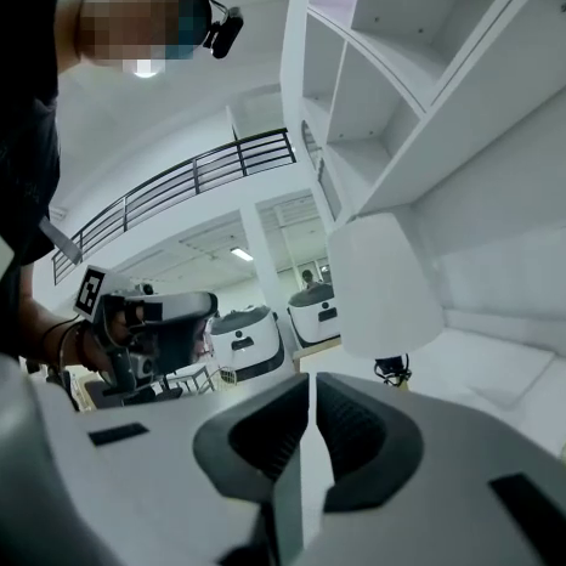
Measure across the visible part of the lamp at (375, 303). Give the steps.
Real span: about 12.5 cm
Edges: (339, 321), (426, 279)
Apparent span = sqrt((426 - 339)^2 + (321 - 279)^2) = 97 px
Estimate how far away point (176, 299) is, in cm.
17.8
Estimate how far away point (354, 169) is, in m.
0.60
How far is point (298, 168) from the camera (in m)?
2.32
